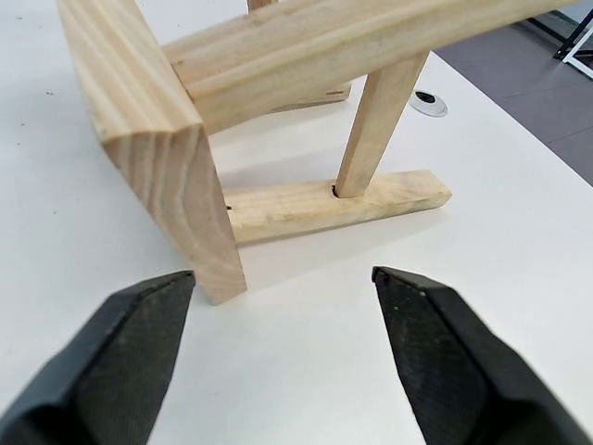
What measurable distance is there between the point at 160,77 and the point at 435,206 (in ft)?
0.789

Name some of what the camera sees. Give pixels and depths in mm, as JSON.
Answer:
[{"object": "crossbar", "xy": [375, 124], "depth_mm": 172}]

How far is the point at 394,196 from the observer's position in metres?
0.232

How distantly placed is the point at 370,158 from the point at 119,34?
148 mm

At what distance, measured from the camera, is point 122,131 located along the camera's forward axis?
7.2cm

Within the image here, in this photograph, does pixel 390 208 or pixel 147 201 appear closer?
pixel 147 201

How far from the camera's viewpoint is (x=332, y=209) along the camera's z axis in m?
0.214

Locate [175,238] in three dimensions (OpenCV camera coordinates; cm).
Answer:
(-4.6, -0.3, 11.1)

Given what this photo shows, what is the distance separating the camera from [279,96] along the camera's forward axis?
104mm

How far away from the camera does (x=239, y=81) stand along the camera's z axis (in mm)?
96

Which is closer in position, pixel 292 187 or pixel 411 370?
pixel 411 370

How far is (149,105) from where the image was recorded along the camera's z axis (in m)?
0.078

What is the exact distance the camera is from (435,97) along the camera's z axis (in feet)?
1.143

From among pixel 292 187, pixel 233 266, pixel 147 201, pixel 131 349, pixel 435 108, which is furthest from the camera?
pixel 435 108

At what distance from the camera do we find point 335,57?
0.103 meters

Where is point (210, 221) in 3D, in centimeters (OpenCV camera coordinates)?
(-3.2, -1.0, 11.2)

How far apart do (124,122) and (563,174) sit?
41.2 centimetres

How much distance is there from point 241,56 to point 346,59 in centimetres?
3.9
